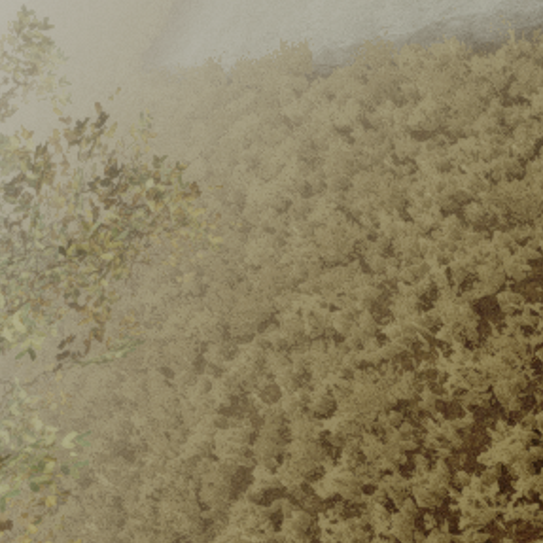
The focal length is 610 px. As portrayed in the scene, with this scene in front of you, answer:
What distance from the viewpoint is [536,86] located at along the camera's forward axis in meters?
8.58

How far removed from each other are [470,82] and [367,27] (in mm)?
4144

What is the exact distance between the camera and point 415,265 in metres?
8.19

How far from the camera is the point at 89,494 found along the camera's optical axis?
30.4 ft

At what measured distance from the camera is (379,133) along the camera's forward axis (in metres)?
10.1

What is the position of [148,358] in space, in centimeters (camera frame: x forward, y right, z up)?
(1048, -221, -150)

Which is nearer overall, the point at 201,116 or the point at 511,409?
the point at 511,409

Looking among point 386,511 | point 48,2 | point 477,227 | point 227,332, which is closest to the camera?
point 386,511

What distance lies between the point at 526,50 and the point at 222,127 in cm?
623

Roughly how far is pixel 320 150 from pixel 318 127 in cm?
44

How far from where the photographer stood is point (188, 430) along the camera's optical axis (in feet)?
30.4

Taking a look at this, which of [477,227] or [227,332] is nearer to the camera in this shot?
[477,227]

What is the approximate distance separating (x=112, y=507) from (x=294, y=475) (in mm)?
3342

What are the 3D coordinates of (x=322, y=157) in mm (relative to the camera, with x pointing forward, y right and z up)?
(10811, 831, 2033)

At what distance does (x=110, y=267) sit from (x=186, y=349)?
2.91 meters

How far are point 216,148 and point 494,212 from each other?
20.3 feet

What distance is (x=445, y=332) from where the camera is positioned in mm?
7447

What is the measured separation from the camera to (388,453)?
6.90 m

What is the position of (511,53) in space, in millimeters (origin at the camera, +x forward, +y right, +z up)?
(9422, 3504, 3276)

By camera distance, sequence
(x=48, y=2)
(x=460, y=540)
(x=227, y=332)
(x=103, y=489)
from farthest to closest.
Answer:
(x=48, y=2)
(x=227, y=332)
(x=103, y=489)
(x=460, y=540)

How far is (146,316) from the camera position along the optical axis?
10889mm

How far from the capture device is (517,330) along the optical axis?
6.85m

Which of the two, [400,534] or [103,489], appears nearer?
[400,534]
